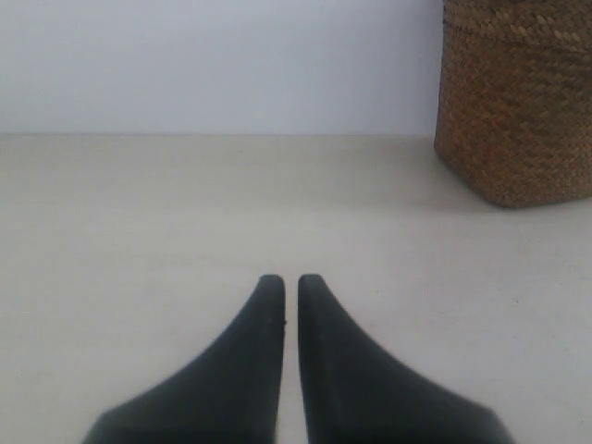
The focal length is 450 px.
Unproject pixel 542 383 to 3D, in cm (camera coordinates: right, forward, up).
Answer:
(16.6, 30.8, -12.2)

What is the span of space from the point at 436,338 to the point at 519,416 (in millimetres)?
71

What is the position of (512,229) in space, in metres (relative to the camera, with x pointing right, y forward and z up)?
(0.217, 0.456, -0.028)

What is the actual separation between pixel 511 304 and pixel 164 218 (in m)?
0.33

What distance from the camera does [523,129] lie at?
442 millimetres

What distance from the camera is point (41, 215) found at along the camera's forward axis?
481mm

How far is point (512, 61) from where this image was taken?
1.366 feet

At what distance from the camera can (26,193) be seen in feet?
1.70

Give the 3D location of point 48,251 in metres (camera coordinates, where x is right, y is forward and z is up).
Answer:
(-0.230, 0.430, -0.047)

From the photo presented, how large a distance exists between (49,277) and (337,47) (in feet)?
1.39

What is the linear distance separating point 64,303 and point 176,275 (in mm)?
89

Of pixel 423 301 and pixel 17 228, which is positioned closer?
pixel 423 301

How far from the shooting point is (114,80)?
617 mm

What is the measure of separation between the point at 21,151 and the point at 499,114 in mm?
586

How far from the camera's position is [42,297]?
1.240ft

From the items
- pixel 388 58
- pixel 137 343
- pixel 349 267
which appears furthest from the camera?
pixel 388 58

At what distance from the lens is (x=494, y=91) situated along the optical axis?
0.44 meters

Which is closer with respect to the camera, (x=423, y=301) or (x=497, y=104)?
(x=423, y=301)

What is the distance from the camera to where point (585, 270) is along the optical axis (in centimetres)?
40.3

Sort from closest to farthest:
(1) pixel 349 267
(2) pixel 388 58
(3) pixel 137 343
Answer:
(3) pixel 137 343
(1) pixel 349 267
(2) pixel 388 58

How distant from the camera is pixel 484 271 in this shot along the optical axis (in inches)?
15.87

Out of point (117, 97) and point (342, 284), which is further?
point (117, 97)

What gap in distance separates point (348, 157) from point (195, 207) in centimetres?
21.3
